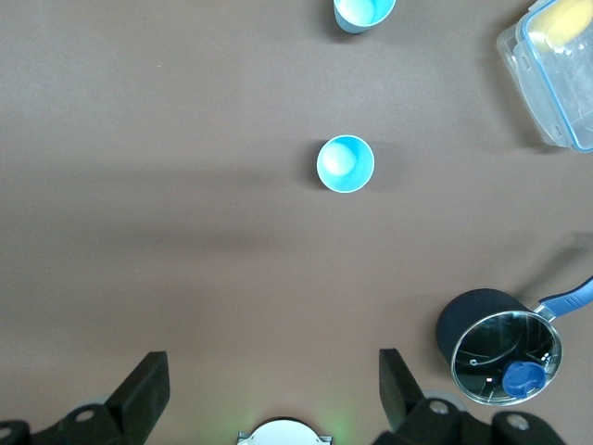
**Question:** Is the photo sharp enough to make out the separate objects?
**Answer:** Yes, the objects are clear enough to tell apart.

**Question:** Length of the straight line joining the surface at (559, 114) and the black saucepan at pixel (496, 345)?
**Answer:** 34.2 centimeters

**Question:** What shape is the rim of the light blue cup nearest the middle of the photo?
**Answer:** Its rim is round.

**Question:** Compute the depth of the surface at (559, 114) in camera coordinates.
**Answer:** The camera is 46.7 centimeters from the surface at (559, 114).

**Question:** does the black saucepan at pixel (496, 345) exceed 90 centimeters in distance from the camera
**Answer:** no

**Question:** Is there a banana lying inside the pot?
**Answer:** No, there is no banana in the pot.

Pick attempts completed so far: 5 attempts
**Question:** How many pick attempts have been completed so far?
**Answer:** 5 attempts

